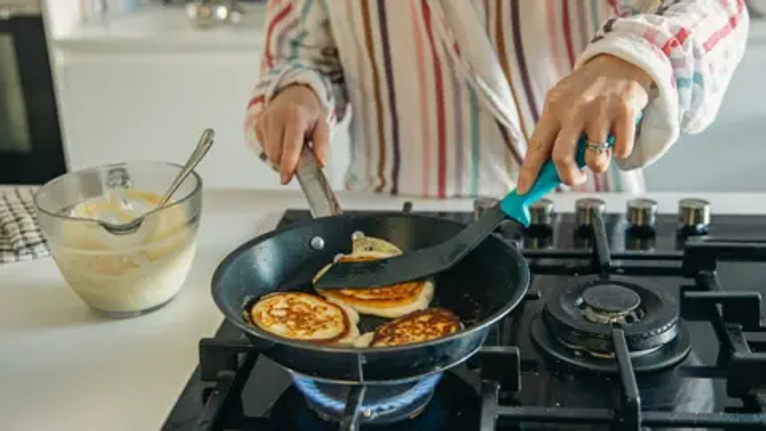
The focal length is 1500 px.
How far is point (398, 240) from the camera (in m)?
1.36
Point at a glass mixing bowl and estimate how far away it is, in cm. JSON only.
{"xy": [122, 254], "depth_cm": 135.1}
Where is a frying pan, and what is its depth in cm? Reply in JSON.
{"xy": [334, 237], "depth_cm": 135.2}
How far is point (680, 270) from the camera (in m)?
1.40
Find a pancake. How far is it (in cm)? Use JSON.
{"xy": [380, 296], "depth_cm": 129.9}
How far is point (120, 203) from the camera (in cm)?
146.0
